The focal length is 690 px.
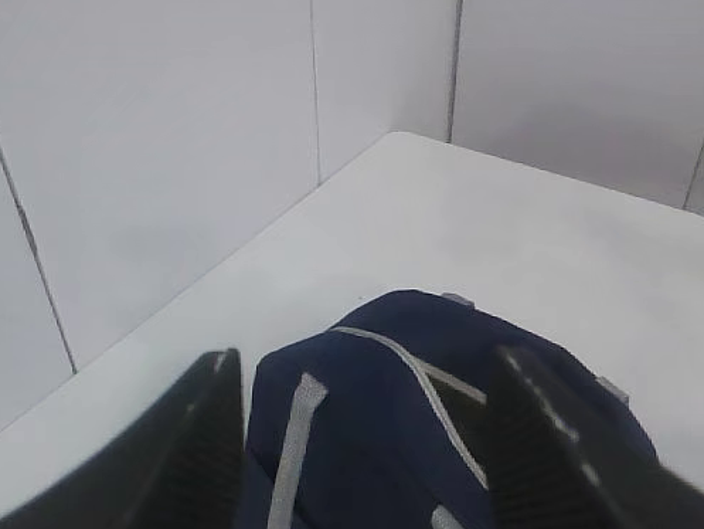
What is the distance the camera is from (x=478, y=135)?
1180 mm

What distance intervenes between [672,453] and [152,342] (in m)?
0.493

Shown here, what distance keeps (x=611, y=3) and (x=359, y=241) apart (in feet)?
1.595

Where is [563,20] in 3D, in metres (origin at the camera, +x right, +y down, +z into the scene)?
(0.304, -0.350, 0.986)

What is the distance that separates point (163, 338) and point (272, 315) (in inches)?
4.43

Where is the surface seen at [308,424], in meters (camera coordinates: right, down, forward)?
(-0.023, 0.085, 0.379)

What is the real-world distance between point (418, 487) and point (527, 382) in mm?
257

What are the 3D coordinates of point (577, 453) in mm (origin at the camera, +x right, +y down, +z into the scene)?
(27, 22, 86)

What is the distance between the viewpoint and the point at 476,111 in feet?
3.788

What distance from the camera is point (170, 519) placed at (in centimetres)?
8.2

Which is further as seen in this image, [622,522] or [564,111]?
[564,111]

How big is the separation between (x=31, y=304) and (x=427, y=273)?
1.346ft

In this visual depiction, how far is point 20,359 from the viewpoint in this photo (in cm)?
62.0

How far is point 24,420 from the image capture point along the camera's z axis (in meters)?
0.641

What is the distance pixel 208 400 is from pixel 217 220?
0.693 m

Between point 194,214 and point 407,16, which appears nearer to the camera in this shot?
point 194,214

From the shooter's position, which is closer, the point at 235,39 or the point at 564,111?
the point at 235,39

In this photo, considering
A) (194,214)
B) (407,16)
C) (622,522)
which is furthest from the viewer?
(407,16)

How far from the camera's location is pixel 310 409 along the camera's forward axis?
14.85 inches

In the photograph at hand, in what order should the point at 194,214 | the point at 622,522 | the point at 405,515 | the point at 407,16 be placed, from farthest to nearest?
the point at 407,16, the point at 194,214, the point at 405,515, the point at 622,522

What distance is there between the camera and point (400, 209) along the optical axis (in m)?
0.901

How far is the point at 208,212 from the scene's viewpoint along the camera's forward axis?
757 millimetres

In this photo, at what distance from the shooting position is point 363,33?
88.2cm
